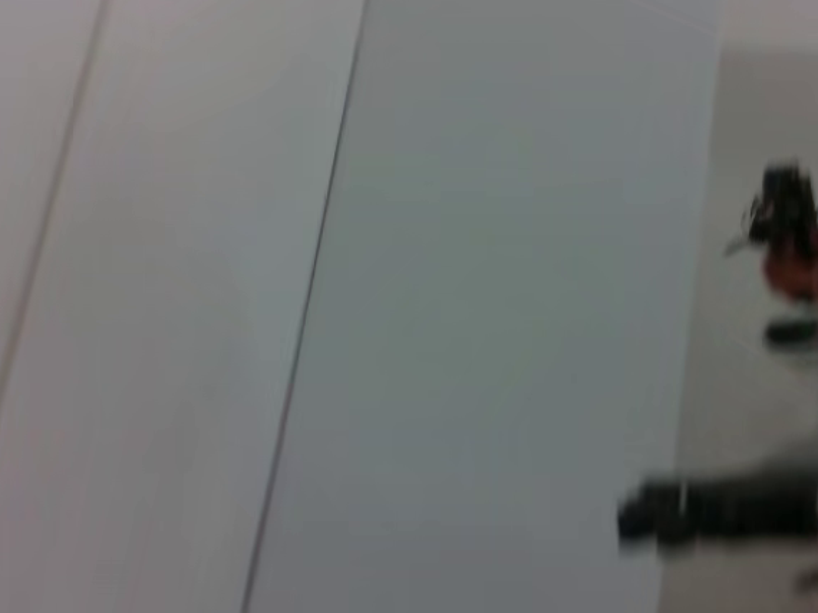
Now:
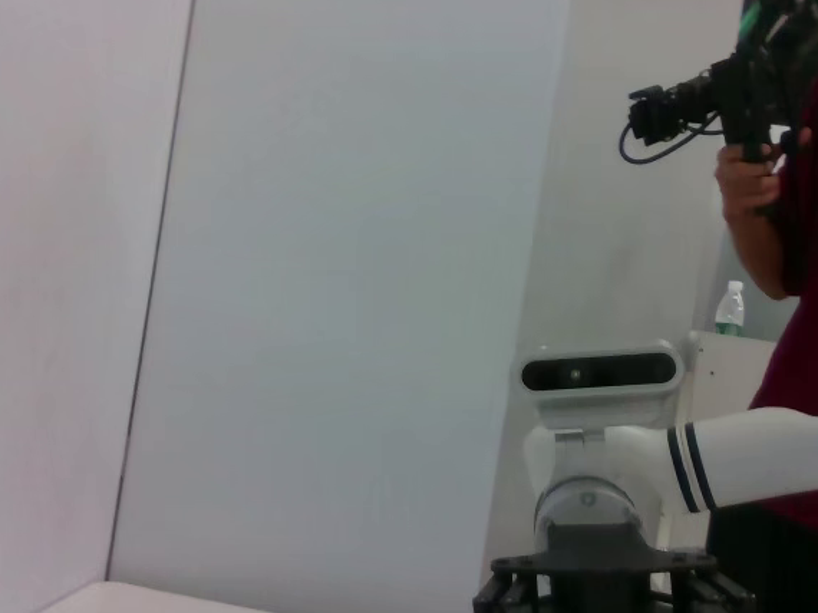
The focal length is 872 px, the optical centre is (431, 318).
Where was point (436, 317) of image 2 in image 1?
[579, 511]
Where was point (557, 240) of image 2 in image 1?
[695, 434]
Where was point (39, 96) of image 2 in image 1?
[182, 277]
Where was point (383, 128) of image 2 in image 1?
[517, 308]
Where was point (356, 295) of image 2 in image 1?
[489, 484]
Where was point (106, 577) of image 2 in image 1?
out of view
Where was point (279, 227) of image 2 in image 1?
[408, 411]
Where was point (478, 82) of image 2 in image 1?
[616, 260]
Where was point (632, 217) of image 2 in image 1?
[776, 410]
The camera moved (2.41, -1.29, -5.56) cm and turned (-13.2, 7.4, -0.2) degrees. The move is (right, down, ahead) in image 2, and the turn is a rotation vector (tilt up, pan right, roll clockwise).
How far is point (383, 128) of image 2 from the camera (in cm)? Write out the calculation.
Match in image 1: (517, 308)
Lens distortion: small
With the camera's turn undone = (517, 308) rotated by (13.2, -7.4, 0.2) degrees = (405, 103)
Parallax in y = 103 - 128 = -25 px
Pixels from centre = 103 - 318 = -215 px
Depth = (focal length · move down - pixels from centre · move ahead) / parallax = (872 · (-1.29) - (-215) · (-5.56)) / (-25) = (-1124.88 - 1195.4) / (-25) = -2320.28 / (-25) = 92.8 cm
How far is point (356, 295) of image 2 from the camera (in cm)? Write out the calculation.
Match in image 1: (489, 484)
Lens distortion: small
With the camera's turn undone = (489, 484) rotated by (13.2, -7.4, 0.2) degrees = (375, 281)
Parallax in x = 375 - 356 = 19 px
Pixels from centre = 375 - 431 = -56 px
Depth = (focal length · move right - pixels from centre · move ahead) / parallax = (872 · 2.41 - (-56) · (-5.56)) / 19 = (2101.52 - 311.36) / 19 = 1790.16 / 19 = 94.2 cm
